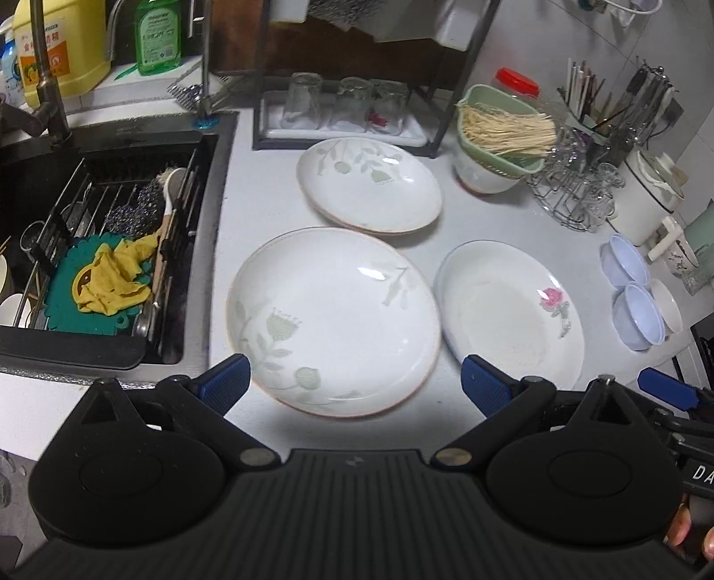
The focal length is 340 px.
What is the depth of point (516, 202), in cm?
51.5
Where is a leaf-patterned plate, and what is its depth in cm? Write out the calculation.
Pixel: (365, 184)
Edge pixels: (298, 164), (442, 207)
Size in pixels = sqrt((442 - 298)^2 + (207 - 164)^2) = 150 px
Physical size ≈ 18.4 cm
Depth = focal length * physical size / size in pixels = 340 * 18.4 / 150 = 41.7 cm
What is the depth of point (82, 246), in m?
0.366
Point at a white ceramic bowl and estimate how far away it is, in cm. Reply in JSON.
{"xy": [474, 176], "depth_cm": 44.3}
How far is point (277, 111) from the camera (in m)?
0.479
